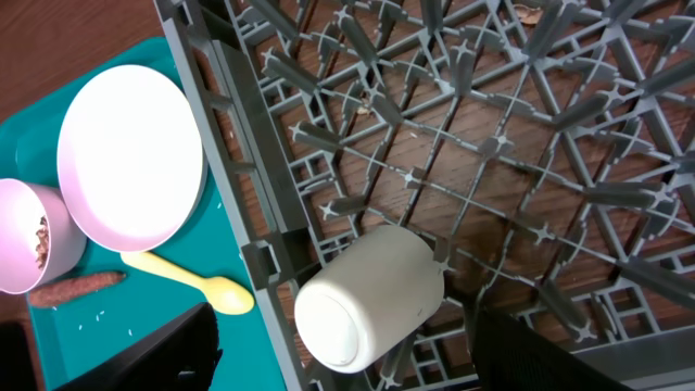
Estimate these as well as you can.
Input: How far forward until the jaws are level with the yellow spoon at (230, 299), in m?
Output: around 0.185 m
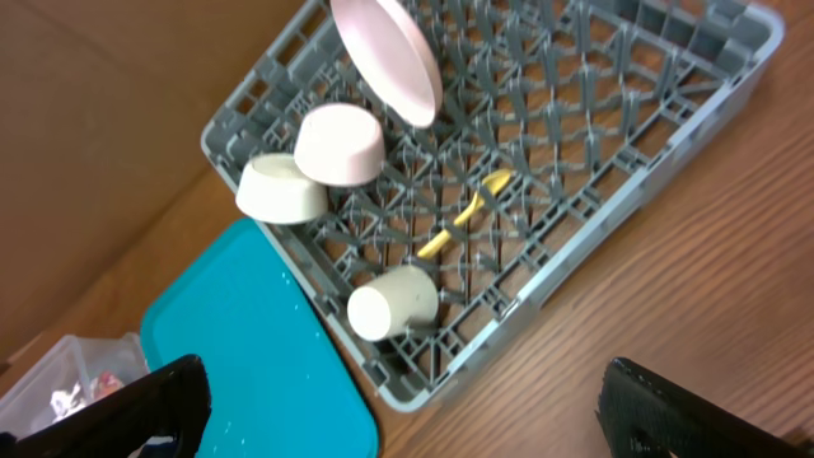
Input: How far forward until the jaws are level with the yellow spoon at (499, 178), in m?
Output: around 0.397 m
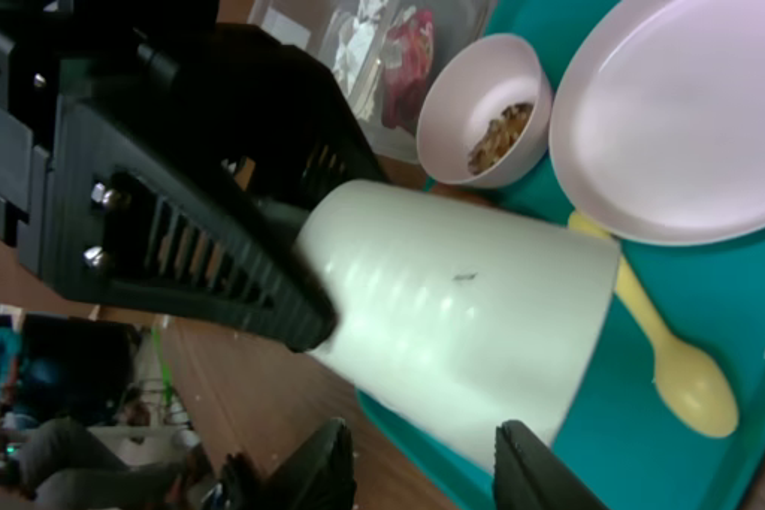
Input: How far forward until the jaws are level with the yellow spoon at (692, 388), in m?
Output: around 0.136 m
